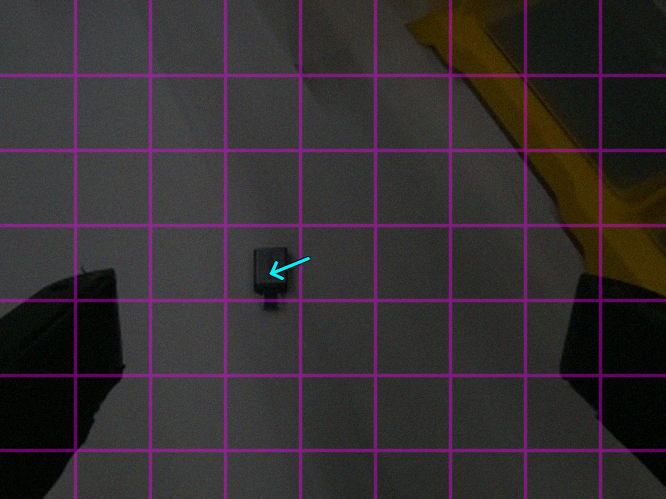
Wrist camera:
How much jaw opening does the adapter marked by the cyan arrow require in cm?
1.4cm
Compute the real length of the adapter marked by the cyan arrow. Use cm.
2.6cm
